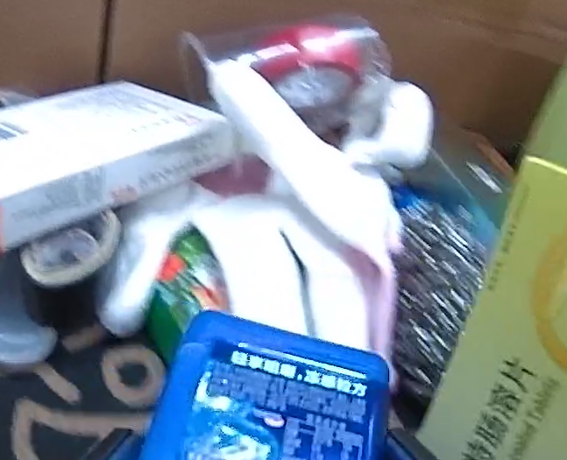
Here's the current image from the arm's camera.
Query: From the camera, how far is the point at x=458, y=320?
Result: The camera sees the point at x=458, y=320 at a depth of 212 millimeters.
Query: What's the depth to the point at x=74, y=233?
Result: Looking through the camera, the point at x=74, y=233 is about 197 millimeters away.
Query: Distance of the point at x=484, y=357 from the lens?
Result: The point at x=484, y=357 appears at a camera distance of 151 millimeters.
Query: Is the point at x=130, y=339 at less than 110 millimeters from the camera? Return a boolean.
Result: false
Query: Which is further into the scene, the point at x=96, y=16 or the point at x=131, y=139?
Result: In terms of distance to the camera, between the point at x=96, y=16 and the point at x=131, y=139 the larger belongs to the point at x=96, y=16.
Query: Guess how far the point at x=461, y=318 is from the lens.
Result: The point at x=461, y=318 has a depth from the camera of 212 millimeters.
